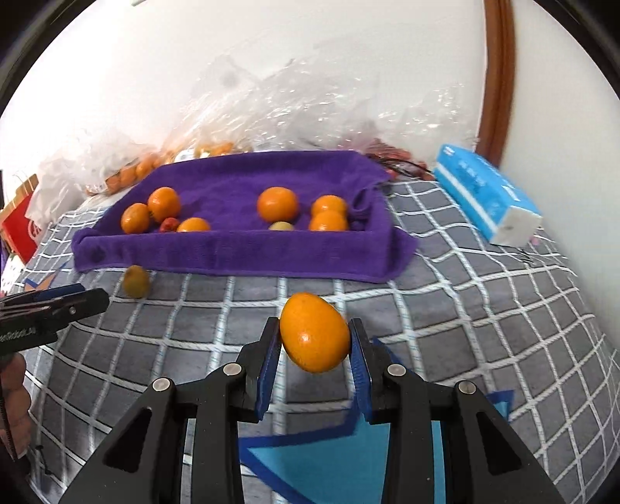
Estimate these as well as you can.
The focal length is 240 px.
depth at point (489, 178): 20.7cm
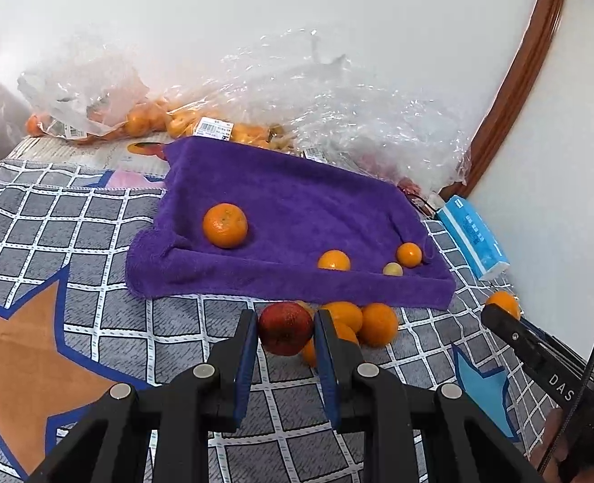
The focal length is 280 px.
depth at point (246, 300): 22.6cm
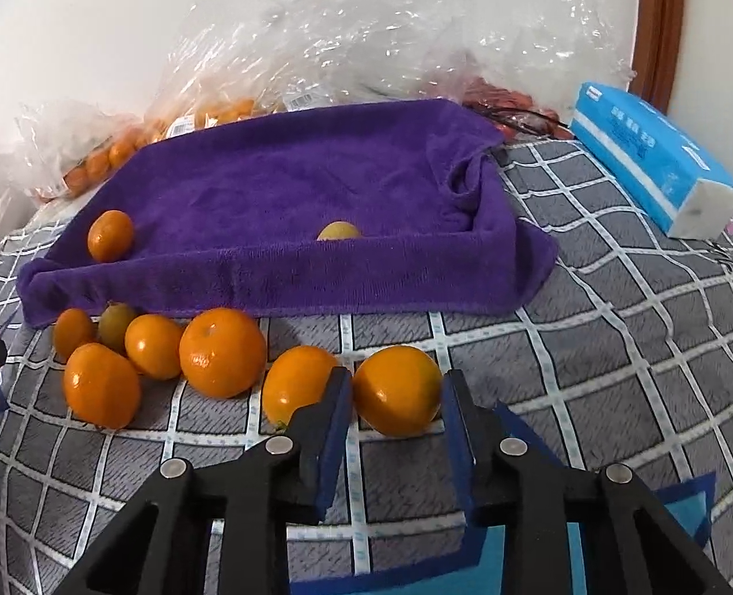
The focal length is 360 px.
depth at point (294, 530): 10.8cm
